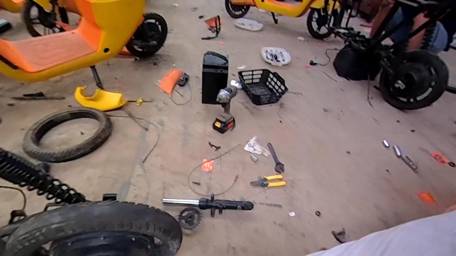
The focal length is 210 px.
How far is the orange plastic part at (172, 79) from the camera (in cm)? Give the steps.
Opposite edges: (178, 69), (164, 92)
True span ≈ 20.1 cm
Apparent span = √((178 - 164)² + (92 - 69)²) = 27 px
Depth = focal length · true span / apparent span = 210 · 20.1 / 27 = 156.3 cm
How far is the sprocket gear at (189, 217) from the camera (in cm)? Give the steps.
Opposite edges: (177, 218), (200, 218)
True span ≈ 9.0 cm
Apparent span = 200 - 177 = 23 px
Depth = focal length · true span / apparent span = 210 · 9.0 / 23 = 82.2 cm
